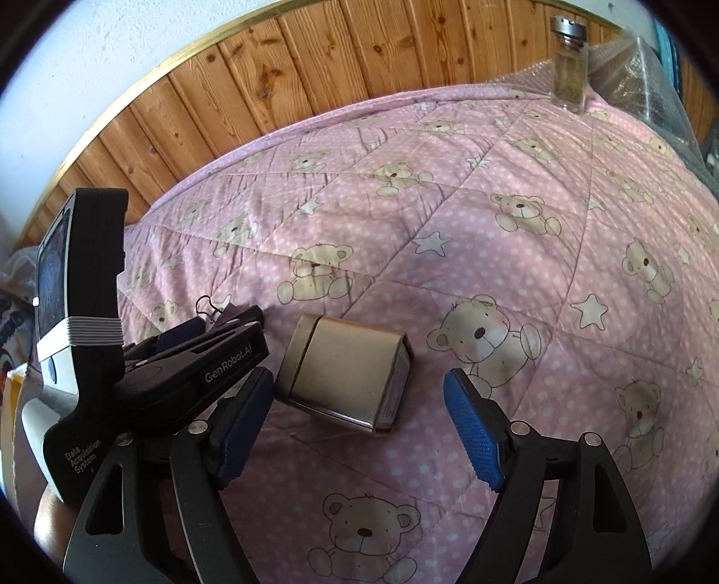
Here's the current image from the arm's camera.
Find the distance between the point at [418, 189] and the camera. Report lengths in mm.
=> around 233 millimeters
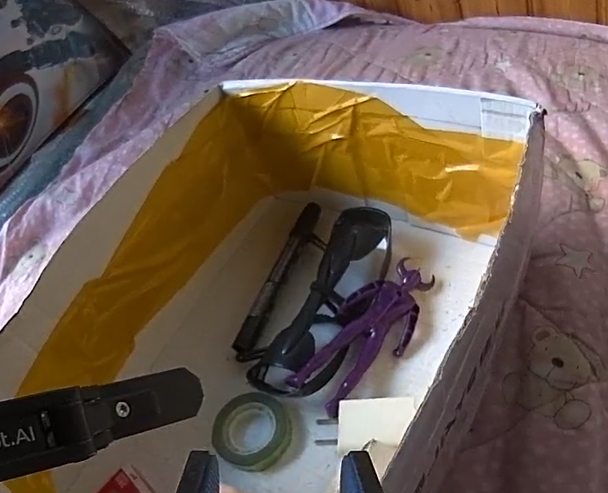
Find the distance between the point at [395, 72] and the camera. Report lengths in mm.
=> around 533 millimeters
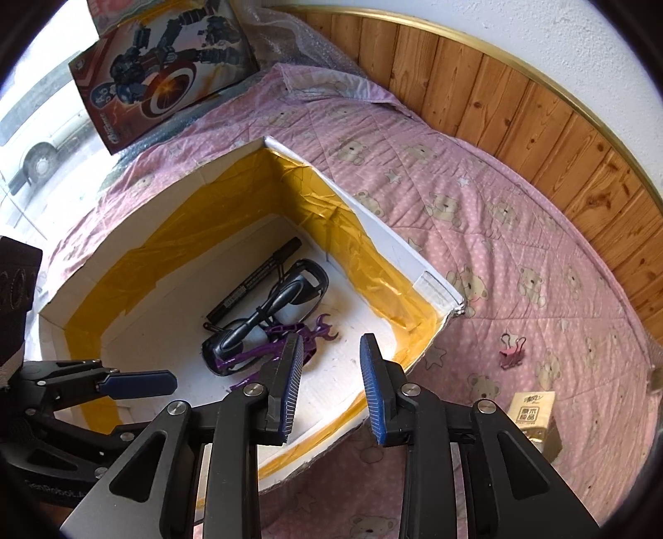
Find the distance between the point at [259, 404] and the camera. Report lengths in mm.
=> around 74 millimeters
